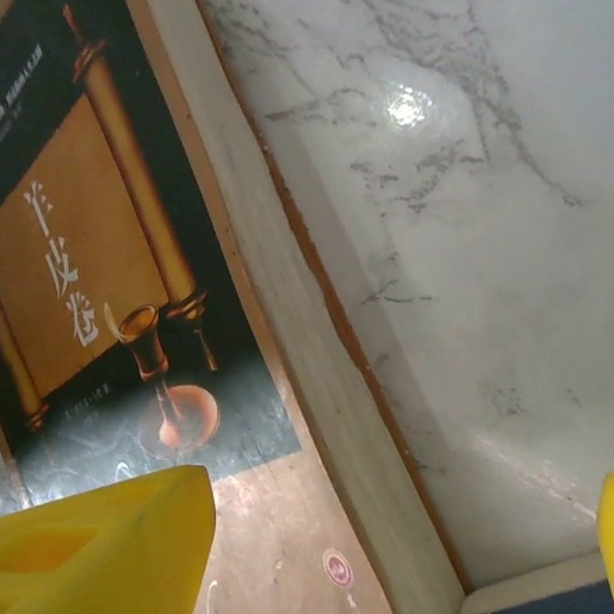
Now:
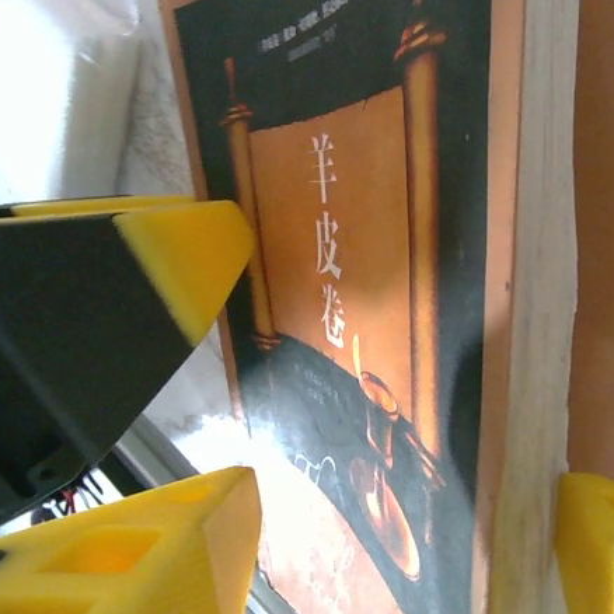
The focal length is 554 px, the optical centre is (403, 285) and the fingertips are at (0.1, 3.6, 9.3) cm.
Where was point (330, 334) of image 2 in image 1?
[84, 338]
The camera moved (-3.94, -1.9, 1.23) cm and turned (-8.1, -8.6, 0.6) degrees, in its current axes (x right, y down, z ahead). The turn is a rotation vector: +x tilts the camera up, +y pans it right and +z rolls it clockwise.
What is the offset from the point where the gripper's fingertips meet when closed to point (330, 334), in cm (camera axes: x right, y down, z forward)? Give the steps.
In image 1: (84, 338)
Lens distortion: small
Without the rotation = (84, 338) rotated by (8.1, 8.6, -0.6) degrees = (188, 261)
Disparity in x = 188 - 330 = -142 px
Pixels from centre = 188 - 403 = -215 px
Depth = (focal length * move right - pixels from centre * move ahead) / disparity = (554 * (-3.94) - (-215) * 1.23) / (-142) = (-2182.76 - (-264.45)) / (-142) = -1918.31 / (-142) = 13.5 cm
Right of the camera = (x - centre x) * depth / focal length = (330 - 403) * 13.5 / 554 = -1.8 cm
Down from the camera = (y - centre y) * depth / focal length = (334 - 285) * 13.5 / 554 = 1.2 cm
Offset = (right, down, depth) - fingertips = (-1.8, 1.2, 13.5) - (0.1, 3.6, 9.3) = (-1.9, -2.4, 4.2) cm
Between the fingers? no
